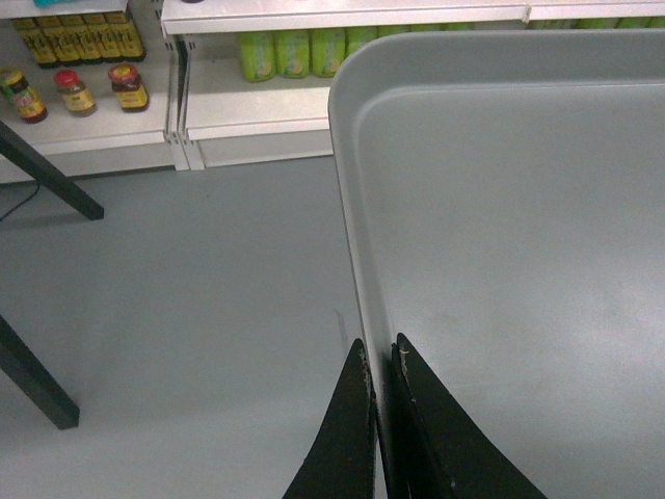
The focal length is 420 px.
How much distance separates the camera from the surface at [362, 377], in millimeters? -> 80 mm
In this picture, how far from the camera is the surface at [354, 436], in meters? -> 0.068 m
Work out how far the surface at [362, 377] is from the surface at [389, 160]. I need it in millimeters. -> 78 mm
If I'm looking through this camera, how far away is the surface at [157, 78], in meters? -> 1.274 m
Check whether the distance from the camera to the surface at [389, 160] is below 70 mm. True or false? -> false
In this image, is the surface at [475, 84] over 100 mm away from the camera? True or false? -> true
